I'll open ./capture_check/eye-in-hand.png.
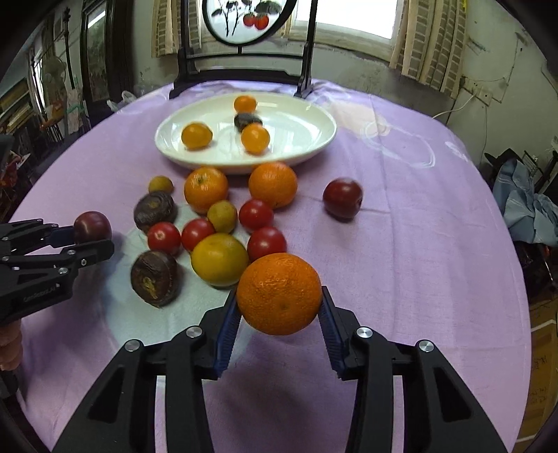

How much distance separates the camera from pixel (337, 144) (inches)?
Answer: 11.6
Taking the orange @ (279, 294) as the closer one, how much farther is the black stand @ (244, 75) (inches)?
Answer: 12.8
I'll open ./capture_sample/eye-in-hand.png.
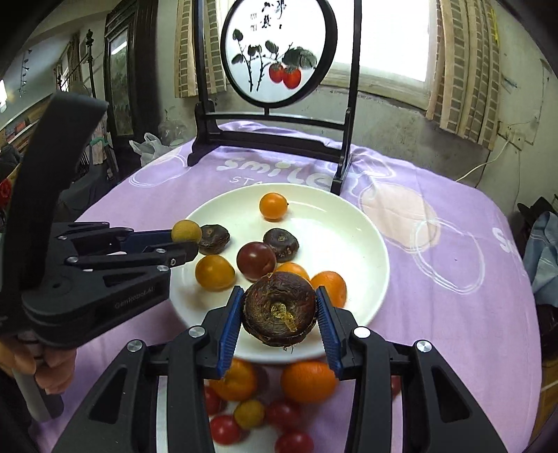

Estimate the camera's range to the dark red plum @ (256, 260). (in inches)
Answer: 8.4
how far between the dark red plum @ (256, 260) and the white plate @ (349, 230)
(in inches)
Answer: 5.3
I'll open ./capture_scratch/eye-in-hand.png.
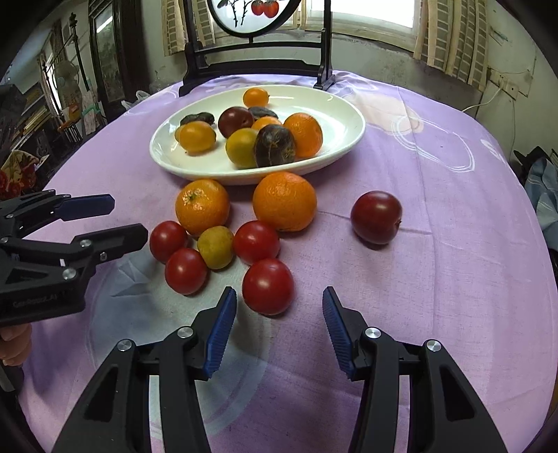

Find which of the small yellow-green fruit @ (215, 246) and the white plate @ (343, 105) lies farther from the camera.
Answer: white plate
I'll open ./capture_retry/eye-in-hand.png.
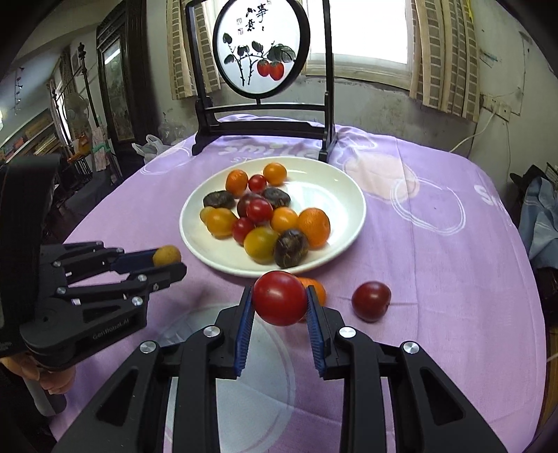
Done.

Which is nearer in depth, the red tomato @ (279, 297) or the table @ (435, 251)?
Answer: red tomato
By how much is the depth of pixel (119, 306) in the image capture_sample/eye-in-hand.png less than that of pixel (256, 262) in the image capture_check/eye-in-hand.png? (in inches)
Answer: 1.7
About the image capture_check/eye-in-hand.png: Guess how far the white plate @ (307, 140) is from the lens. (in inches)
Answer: 11.0
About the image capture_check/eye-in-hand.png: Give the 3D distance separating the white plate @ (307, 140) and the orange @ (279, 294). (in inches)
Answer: 9.8
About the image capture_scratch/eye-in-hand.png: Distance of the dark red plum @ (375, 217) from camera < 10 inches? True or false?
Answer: true
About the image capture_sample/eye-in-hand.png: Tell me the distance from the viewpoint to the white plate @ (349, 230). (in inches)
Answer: 10.9
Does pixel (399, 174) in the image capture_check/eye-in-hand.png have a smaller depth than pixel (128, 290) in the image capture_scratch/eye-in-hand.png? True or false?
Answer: false
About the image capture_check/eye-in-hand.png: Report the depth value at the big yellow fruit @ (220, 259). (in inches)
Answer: 5.4
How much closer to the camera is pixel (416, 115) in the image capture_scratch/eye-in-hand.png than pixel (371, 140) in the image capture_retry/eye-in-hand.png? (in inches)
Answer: 7.2
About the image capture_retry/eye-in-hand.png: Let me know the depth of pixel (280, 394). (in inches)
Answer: 6.0
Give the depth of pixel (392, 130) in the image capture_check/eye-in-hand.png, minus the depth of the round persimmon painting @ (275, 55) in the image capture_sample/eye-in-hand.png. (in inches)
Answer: 2.0
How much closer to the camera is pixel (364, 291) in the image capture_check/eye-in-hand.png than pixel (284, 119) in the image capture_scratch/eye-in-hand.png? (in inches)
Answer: 3.9
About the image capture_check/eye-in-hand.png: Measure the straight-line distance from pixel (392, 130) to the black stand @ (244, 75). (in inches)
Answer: 14.8
